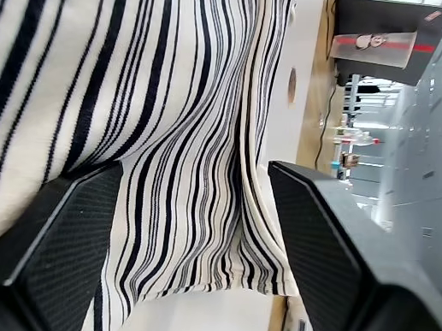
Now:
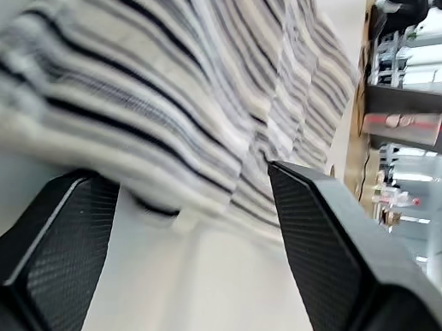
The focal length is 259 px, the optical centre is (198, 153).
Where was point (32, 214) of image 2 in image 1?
on the gripper
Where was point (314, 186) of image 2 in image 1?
on the gripper
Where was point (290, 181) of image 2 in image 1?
on the gripper
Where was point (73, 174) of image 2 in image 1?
on the gripper
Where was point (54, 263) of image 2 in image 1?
on the gripper
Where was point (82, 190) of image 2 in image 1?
on the gripper
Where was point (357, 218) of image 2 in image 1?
on the gripper
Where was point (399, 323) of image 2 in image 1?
on the gripper
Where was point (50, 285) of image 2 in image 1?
on the gripper
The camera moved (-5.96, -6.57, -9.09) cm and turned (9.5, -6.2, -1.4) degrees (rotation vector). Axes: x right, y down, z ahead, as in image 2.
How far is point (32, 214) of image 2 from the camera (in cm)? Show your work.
In image 1: it moves with the camera, so can't triangulate
Estimated depth ≈ 6.1 cm
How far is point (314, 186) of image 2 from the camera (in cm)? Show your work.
In image 1: it moves with the camera, so can't triangulate
Estimated depth ≈ 6.9 cm
